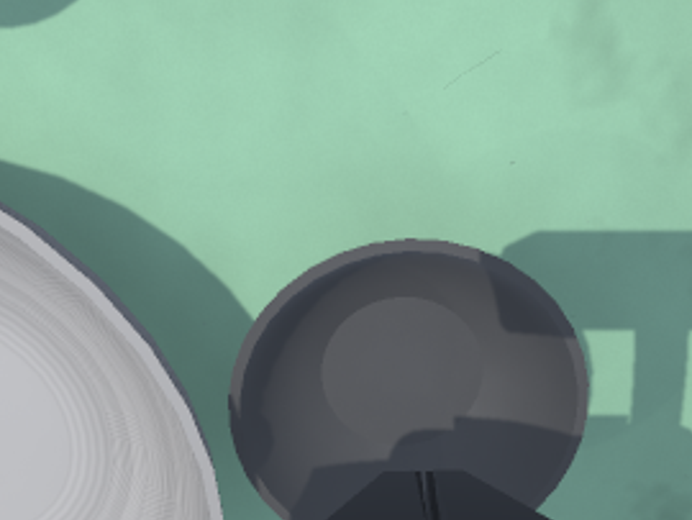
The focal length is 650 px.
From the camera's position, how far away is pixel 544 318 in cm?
16.8

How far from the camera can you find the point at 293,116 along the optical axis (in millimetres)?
186

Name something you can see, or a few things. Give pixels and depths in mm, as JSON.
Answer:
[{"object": "bowl", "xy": [406, 380], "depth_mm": 199}]

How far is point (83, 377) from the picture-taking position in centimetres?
19.9

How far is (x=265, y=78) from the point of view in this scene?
0.18 meters

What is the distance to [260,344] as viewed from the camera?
0.560 feet

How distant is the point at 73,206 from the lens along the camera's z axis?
19.2 cm

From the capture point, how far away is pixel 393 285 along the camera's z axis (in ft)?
0.62
